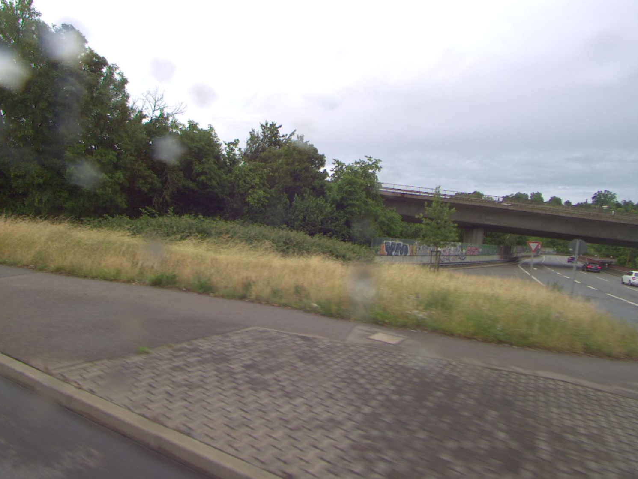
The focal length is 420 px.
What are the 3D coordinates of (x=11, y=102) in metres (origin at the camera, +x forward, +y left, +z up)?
(21.05, 16.03, 6.89)

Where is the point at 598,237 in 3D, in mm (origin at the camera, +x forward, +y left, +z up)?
(75768, -47130, 277)

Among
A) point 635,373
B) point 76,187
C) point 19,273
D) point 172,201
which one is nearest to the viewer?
point 635,373

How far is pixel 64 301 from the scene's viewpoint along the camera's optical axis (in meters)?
6.44

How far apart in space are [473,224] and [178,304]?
74.9m

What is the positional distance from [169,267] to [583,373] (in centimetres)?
867

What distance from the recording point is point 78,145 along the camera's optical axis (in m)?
22.5

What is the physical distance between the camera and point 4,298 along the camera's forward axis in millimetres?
6074

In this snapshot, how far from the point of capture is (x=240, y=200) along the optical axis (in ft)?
98.0

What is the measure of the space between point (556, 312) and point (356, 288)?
14.9ft

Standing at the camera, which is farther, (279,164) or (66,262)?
(279,164)

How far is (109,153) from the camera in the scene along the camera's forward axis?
23.4 m

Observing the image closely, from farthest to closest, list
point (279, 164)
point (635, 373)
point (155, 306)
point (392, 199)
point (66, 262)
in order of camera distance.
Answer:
point (392, 199)
point (279, 164)
point (66, 262)
point (635, 373)
point (155, 306)

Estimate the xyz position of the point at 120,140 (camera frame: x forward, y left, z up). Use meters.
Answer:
(23.95, 11.58, 5.55)

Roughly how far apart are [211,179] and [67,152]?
8585 mm

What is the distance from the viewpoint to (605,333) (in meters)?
9.58

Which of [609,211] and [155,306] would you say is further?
[609,211]

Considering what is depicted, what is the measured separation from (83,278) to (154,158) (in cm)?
1781

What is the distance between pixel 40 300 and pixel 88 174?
1860 centimetres

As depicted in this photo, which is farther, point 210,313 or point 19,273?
point 19,273

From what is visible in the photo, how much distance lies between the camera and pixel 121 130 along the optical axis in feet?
81.7

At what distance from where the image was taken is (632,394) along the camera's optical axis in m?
6.34

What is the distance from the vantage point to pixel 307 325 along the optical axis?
25.0 feet
